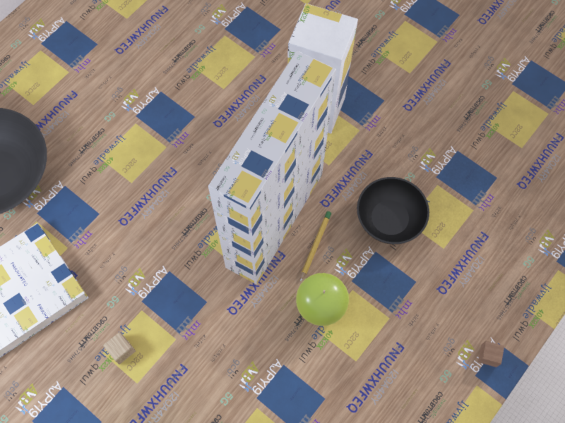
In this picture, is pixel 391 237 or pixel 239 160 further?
pixel 391 237

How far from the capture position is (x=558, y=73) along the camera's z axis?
1244mm

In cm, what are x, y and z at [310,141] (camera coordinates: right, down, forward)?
(3.6, -9.1, 95.6)

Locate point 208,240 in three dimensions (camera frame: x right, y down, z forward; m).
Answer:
(-0.112, 0.044, 1.130)

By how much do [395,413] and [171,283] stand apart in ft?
1.23

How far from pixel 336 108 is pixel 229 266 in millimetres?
295

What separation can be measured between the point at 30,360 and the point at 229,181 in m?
0.45

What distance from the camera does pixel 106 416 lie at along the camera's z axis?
1.03m

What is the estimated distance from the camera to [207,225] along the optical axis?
1.14 m

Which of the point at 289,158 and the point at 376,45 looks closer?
the point at 289,158

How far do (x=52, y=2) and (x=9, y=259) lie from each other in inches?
18.92

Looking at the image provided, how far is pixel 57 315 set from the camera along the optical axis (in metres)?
1.08

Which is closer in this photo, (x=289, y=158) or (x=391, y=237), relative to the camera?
(x=289, y=158)

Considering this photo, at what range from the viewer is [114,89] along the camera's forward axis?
1.23 meters

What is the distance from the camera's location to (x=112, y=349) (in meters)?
1.04

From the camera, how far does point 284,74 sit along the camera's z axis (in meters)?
0.89

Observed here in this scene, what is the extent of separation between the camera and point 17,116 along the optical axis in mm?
1156
